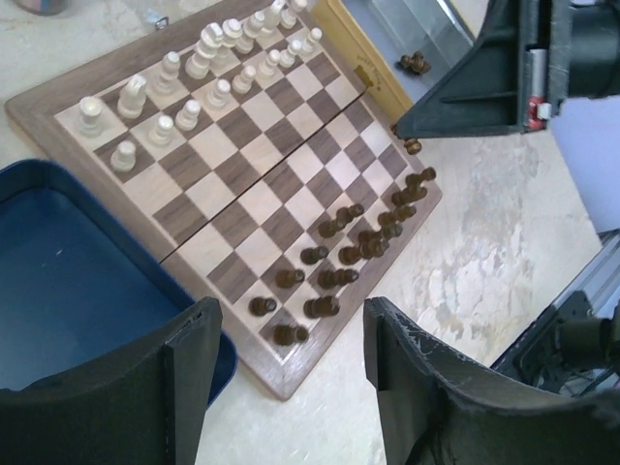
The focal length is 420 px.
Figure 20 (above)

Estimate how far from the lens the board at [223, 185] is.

It's 334 mm away.

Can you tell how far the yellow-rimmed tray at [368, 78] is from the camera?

The yellow-rimmed tray at [368, 78] sits about 441 mm away.

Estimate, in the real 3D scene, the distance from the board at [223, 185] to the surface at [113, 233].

Somewhere around 89 mm.

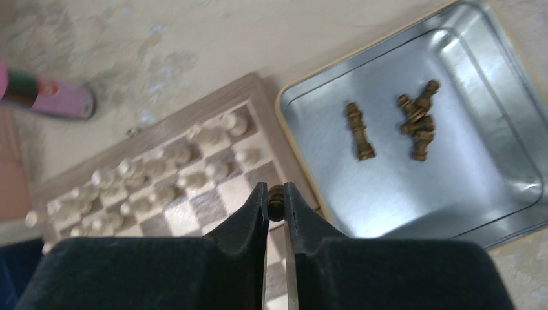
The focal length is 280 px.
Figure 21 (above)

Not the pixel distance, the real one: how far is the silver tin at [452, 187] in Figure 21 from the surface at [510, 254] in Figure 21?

Just about 77 mm.

